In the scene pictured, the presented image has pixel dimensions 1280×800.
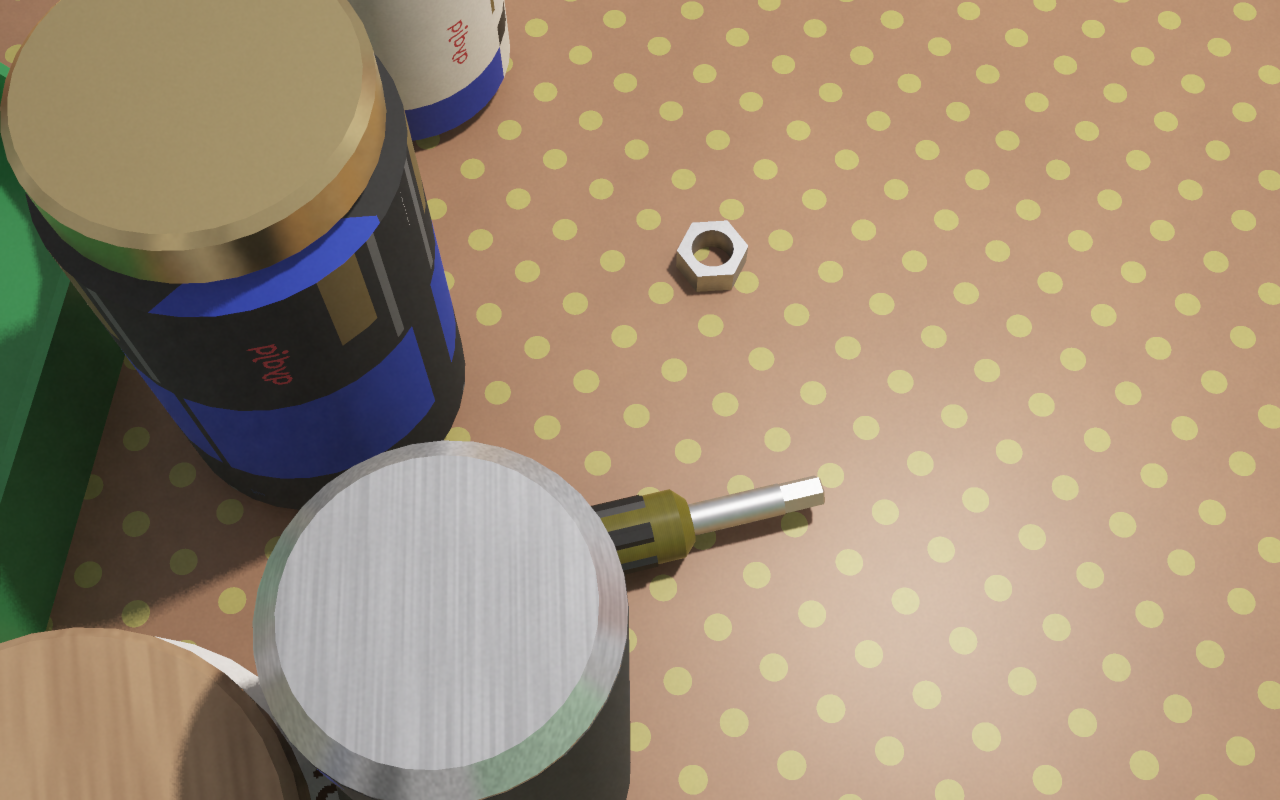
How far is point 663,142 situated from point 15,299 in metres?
0.175

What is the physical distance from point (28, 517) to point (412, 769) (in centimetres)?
17.0

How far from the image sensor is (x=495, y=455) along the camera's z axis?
8.17 inches

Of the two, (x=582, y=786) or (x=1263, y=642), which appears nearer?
(x=582, y=786)

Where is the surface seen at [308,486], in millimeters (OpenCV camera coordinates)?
(-76, 20, 324)

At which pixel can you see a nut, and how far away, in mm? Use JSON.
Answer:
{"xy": [717, 239], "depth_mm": 371}

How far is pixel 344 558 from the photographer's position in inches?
7.84

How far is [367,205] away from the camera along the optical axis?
0.833ft

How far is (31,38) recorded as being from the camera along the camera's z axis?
0.812 ft

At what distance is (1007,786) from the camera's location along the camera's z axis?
318 millimetres

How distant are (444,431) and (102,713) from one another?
12.8 cm

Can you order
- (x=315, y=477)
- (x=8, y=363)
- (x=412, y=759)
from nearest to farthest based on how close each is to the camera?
(x=412, y=759) < (x=315, y=477) < (x=8, y=363)

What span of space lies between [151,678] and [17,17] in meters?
0.253

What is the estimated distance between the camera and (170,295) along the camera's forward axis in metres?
0.246

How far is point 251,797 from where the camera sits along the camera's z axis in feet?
0.735

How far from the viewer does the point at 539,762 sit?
0.191m

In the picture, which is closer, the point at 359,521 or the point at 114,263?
the point at 359,521

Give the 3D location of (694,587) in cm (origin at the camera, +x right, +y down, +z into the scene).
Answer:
(1.3, 4.5, 33.6)
